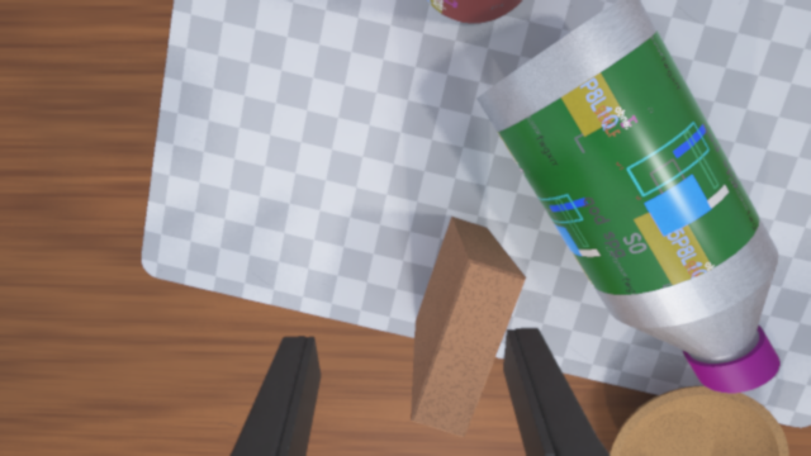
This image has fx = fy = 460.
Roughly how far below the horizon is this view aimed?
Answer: about 80 deg
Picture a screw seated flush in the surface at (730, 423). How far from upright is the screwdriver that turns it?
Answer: about 36 deg
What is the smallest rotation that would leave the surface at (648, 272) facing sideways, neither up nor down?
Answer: about 57 deg
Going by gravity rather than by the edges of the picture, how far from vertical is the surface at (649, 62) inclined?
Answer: about 62 deg
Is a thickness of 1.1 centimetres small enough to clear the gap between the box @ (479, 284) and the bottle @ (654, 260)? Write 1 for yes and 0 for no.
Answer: 1
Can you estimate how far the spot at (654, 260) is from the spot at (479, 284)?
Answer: about 6.6 centimetres
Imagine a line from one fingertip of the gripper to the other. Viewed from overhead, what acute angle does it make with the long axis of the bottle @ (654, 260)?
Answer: about 59 deg
